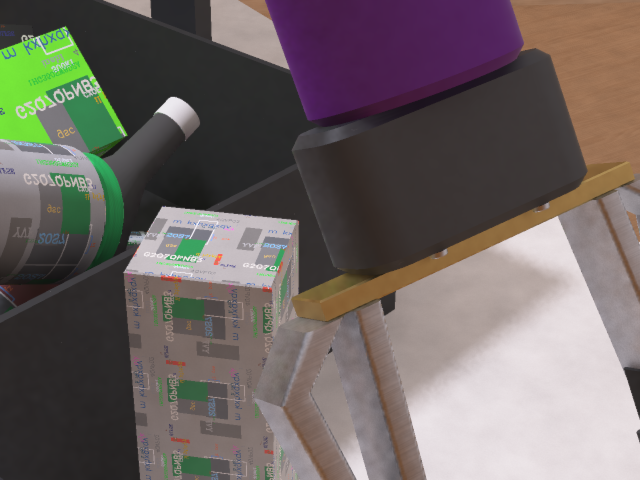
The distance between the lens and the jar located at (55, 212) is 742mm.
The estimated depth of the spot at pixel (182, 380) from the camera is 665mm.
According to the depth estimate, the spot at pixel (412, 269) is 333mm from the camera.
